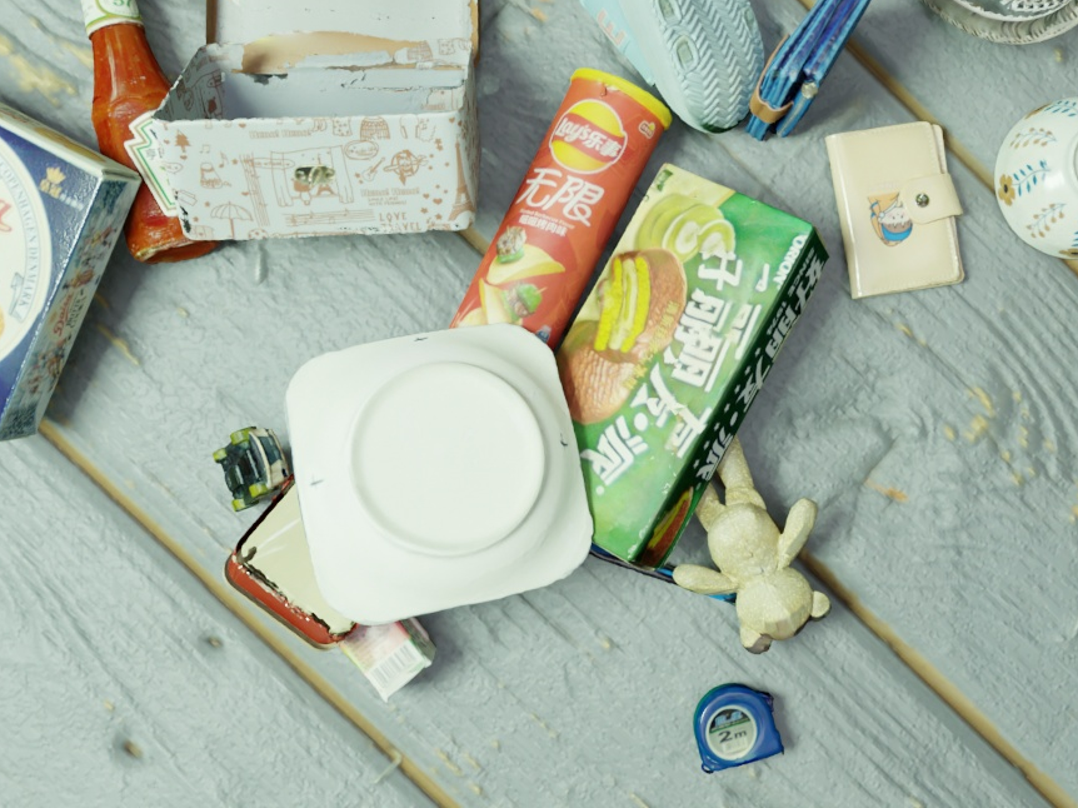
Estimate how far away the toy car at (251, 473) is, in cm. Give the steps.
Opposite edges: (242, 428), (270, 499)
Physical span ≈ 4.8 cm
Span in the image = √((270 − 242)² + (499 − 428)²) = 76 px
Focal length ≈ 1150 px
Depth = focal length × physical span ÷ span in the image = 1150 × 4.8 ÷ 76 = 72.6 cm
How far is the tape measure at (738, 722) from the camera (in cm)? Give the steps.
Opposite edges: (694, 735), (774, 717)
Physical span ≈ 5.5 cm
Span in the image = √((774 − 694)² + (735 − 717)²) = 82 px
Depth = focal length × physical span ÷ span in the image = 1150 × 5.5 ÷ 82 = 77.1 cm
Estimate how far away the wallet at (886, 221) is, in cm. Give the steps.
Opposite edges: (885, 126), (913, 290)
Physical span ≈ 11.5 cm
Span in the image = √((913 − 885)² + (290 − 126)²) = 166 px
Depth = focal length × physical span ÷ span in the image = 1150 × 11.5 ÷ 166 = 79.7 cm
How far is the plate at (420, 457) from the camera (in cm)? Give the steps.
Opposite edges: (297, 498), (576, 444)
Physical span ≈ 16.3 cm
Span in the image = √((576 − 297)² + (498 − 444)²) = 284 px
Depth = focal length × physical span ÷ span in the image = 1150 × 16.3 ÷ 284 = 66.0 cm
